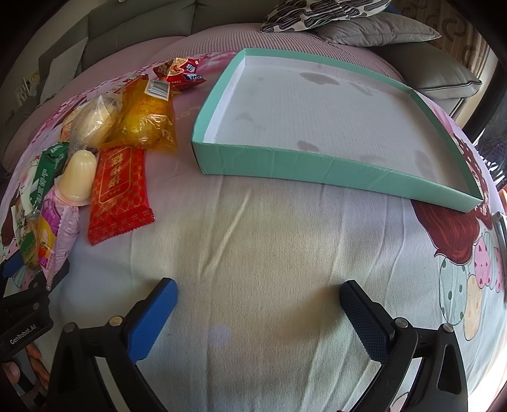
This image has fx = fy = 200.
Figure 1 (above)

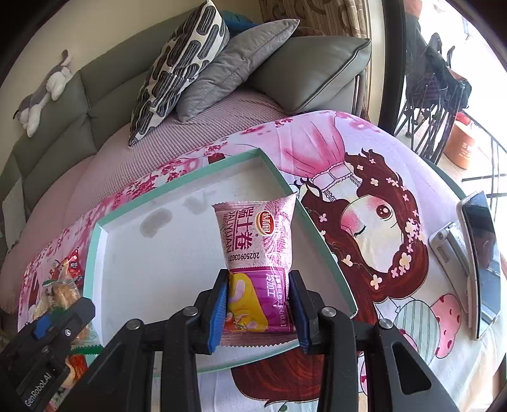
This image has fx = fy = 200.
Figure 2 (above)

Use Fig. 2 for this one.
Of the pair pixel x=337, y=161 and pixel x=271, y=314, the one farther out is pixel x=337, y=161.
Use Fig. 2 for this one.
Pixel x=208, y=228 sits 23 cm from the camera.
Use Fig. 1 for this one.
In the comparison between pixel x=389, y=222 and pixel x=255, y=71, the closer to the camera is pixel x=389, y=222.
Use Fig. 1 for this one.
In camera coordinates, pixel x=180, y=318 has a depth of 10 cm.
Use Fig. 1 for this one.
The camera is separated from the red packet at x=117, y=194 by 12 cm.
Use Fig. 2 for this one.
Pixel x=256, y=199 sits 23 cm from the camera.
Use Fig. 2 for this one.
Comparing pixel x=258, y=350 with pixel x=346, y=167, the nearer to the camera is pixel x=258, y=350.
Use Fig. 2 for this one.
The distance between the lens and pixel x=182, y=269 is 20 cm.
